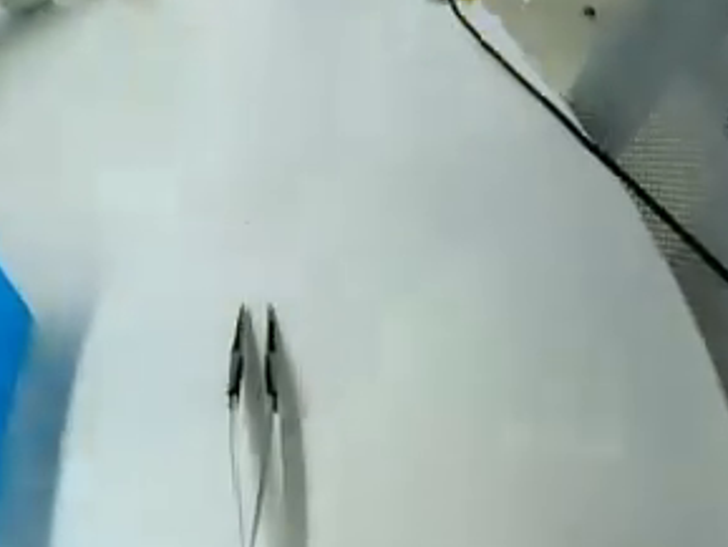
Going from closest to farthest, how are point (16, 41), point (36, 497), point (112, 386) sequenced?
1. point (36, 497)
2. point (112, 386)
3. point (16, 41)

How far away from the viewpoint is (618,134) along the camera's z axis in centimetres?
26.3

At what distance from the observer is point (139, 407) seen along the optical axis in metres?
0.165

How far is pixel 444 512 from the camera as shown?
143 millimetres

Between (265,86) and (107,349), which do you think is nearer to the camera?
(107,349)

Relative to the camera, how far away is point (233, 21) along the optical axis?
0.379 metres

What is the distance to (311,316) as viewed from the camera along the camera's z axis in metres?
0.190

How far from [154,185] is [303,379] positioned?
13.4cm

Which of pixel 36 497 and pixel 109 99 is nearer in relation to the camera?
pixel 36 497

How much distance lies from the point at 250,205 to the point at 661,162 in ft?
0.677

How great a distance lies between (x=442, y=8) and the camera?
1.245 feet

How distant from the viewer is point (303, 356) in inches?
7.04

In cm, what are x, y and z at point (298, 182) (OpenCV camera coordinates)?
(-2.9, -4.2, 24.0)

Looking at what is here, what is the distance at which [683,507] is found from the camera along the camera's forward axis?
0.140 meters

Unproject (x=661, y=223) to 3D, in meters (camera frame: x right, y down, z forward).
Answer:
(0.145, -0.028, 0.228)

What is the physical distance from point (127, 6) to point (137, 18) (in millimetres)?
57

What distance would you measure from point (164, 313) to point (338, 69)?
0.196 meters

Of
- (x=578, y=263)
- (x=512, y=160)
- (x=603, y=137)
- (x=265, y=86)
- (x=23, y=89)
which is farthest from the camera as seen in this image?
(x=23, y=89)

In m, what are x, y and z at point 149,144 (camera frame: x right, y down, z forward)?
(-0.114, -0.074, 0.269)

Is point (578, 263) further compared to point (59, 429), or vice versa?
point (578, 263)

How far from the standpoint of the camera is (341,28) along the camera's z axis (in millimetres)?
355

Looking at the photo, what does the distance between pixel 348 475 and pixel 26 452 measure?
0.377 ft

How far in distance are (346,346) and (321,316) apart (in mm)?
16
